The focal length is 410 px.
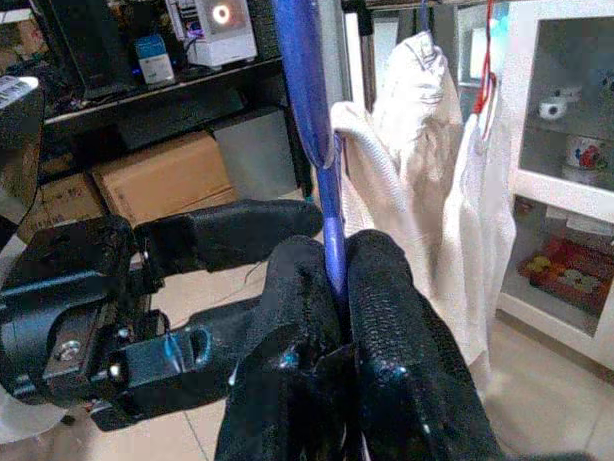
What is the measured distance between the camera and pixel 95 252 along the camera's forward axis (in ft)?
0.410

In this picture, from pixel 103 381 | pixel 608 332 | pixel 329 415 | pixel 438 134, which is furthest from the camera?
pixel 608 332

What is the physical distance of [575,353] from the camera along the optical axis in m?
1.031

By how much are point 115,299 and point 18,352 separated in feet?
0.088

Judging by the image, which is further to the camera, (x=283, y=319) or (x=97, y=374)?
(x=97, y=374)

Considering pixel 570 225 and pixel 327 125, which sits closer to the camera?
pixel 327 125

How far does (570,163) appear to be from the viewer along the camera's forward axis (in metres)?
0.840

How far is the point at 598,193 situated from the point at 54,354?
946mm

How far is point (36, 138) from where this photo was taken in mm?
133

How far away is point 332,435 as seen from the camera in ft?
0.206

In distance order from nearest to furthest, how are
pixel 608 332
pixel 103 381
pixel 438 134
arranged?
pixel 103 381 < pixel 438 134 < pixel 608 332

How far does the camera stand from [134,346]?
0.113 metres

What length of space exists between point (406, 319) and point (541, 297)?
44.89 inches

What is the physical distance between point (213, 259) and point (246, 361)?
111 millimetres

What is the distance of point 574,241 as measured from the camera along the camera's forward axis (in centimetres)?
91.6

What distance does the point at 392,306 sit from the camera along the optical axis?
0.067 meters

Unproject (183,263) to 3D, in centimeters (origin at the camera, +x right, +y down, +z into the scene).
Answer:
(-5.2, 1.4, 17.1)

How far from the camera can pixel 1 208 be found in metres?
0.123

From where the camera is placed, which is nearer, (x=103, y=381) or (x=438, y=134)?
(x=103, y=381)

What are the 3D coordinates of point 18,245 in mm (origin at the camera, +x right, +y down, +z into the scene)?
(-98, 5, 138)

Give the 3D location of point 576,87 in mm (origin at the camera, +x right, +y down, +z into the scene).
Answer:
(523, -277, 770)

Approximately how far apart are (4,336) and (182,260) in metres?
0.065

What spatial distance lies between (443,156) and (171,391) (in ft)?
1.455
